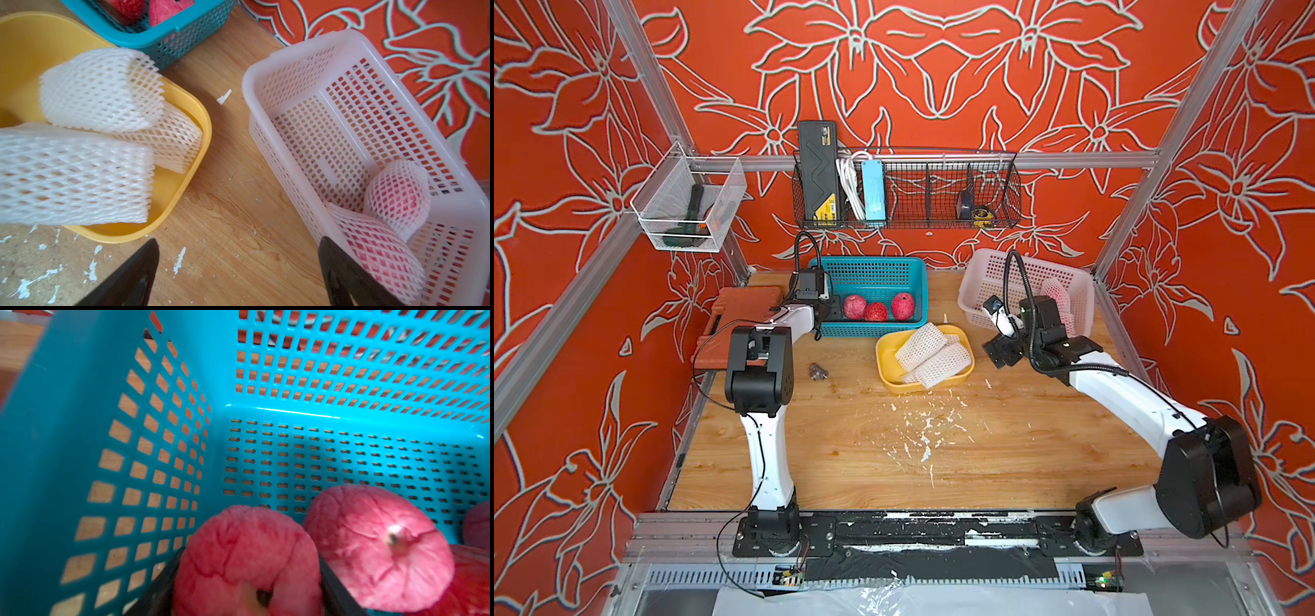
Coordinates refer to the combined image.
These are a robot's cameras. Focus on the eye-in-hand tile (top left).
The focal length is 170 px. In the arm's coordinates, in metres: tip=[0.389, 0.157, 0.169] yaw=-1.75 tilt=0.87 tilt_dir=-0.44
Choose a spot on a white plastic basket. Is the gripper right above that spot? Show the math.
White plastic basket: pixel (265, 60)
Where the gripper would land: (207, 231)
Offset right in the image ≈ 0.042 m
Offset up in the image ≈ 0.181 m
Image right, in the arm's axes = (cos(yaw), sin(yaw)) = (cos(-1.75), sin(-1.75)) = (-0.178, -0.984)
Image up, in the arm's axes = (-sin(yaw), cos(yaw)) = (0.984, -0.178)
Move = offset right × image right + offset up × image up = 0.042 × (-0.178, -0.984) + 0.181 × (0.984, -0.178) = (0.171, -0.074) m
New position = tip + move = (0.389, 0.157) + (0.171, -0.074) = (0.560, 0.083) m
Distance to move = √(0.171² + (-0.074)²) = 0.186 m
Lined up (within 0.02 m)? 0.186 ≥ 0.02, so no
